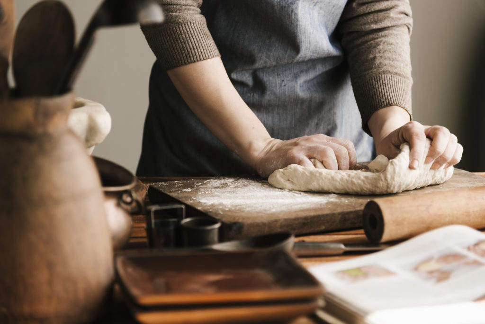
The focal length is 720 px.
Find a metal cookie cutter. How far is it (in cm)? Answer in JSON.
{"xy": [164, 224], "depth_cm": 90.0}
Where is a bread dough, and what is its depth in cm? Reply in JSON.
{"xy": [363, 177], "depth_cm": 118.7}
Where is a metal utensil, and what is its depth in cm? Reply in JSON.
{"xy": [293, 246], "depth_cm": 88.8}
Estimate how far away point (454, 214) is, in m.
0.997
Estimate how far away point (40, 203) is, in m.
0.677
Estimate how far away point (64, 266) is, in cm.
68.7
